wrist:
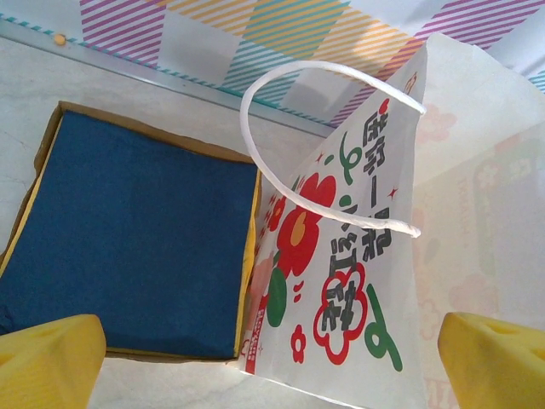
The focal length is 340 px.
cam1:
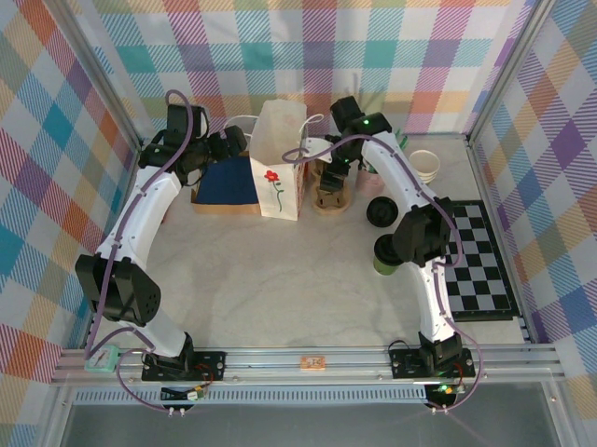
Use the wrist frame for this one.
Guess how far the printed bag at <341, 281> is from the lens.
Around 18.7cm.
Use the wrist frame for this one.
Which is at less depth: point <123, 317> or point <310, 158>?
The nearer one is point <123, 317>.
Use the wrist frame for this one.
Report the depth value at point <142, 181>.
Roughly 33.2cm from the viewpoint.
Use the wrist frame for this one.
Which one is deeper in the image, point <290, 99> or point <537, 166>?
Looks like point <290, 99>.
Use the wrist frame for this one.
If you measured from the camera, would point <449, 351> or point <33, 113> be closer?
It looks like point <449, 351> is nearer.
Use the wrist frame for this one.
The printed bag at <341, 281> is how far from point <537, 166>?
Somewhere around 16.4cm.
